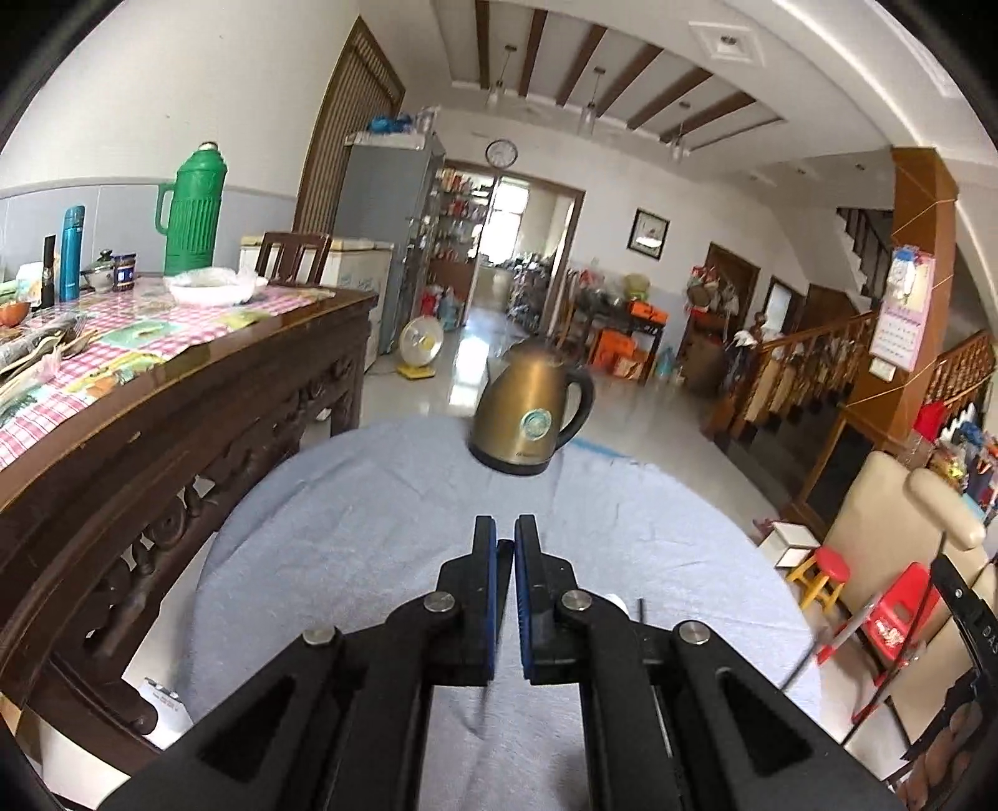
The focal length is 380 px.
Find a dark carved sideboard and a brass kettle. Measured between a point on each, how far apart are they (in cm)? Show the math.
Dark carved sideboard: at (171, 491), depth ≈ 27.6 cm
Brass kettle: at (518, 432), depth ≈ 63.0 cm
Offset across the image ≈ 36.3 cm
Depth offset = 63.0 - 27.6 = 35.4 cm
Distance = √(offset across the image² + depth offset²) = √(36.3² + 35.4²) = 50.7 cm
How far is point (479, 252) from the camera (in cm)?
421.4
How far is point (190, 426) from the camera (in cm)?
30.1
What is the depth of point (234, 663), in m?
0.236
